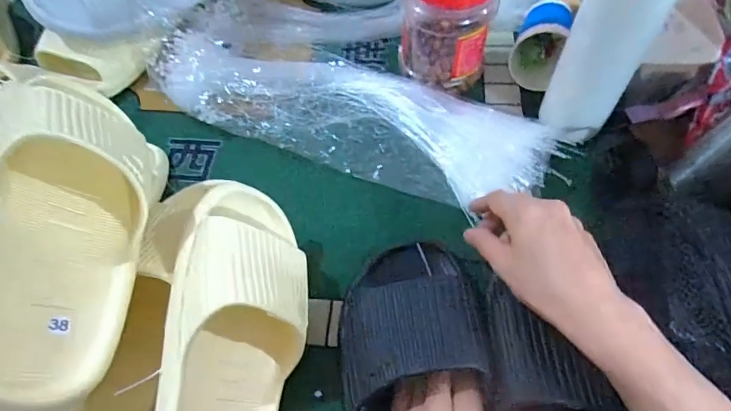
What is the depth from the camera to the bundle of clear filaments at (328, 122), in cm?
47.5
